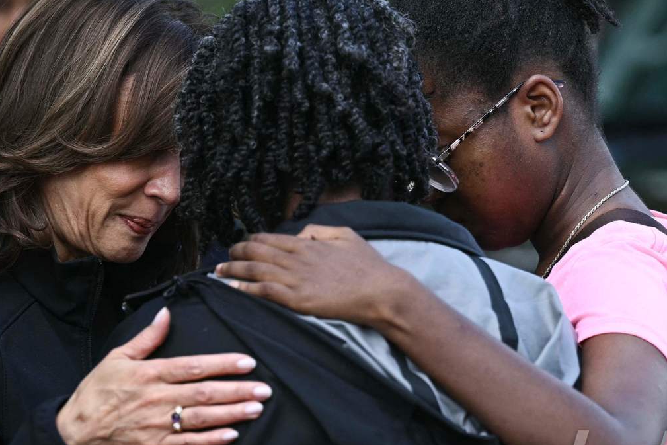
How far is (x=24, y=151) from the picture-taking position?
477 centimetres

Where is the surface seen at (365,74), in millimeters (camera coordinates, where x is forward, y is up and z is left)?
(3735, 239, -52)

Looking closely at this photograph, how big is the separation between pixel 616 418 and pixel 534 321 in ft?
0.76

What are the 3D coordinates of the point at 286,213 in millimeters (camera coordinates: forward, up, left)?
(3853, 14, 78)

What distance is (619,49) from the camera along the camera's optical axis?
12713mm

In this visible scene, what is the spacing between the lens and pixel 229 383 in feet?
11.3

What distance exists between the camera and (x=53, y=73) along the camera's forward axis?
480 centimetres

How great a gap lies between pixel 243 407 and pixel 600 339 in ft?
2.35

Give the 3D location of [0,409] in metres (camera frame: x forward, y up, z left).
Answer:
(4.37, -0.35, 0.63)

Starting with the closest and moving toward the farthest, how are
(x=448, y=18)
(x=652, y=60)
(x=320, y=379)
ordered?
(x=320, y=379)
(x=448, y=18)
(x=652, y=60)

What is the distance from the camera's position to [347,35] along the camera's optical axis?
146 inches

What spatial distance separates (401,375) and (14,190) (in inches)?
62.8

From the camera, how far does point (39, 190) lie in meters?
4.95

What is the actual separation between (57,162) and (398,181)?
1111 mm

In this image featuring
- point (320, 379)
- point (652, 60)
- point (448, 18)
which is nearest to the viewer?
point (320, 379)

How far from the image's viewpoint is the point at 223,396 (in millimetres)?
3439

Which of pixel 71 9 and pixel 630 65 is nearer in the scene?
pixel 71 9

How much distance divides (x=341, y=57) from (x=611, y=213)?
0.95 meters

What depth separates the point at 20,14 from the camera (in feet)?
16.6

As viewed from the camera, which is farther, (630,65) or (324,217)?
(630,65)

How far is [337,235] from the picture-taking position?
3592mm

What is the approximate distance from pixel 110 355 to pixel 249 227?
0.33m

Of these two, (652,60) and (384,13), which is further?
(652,60)
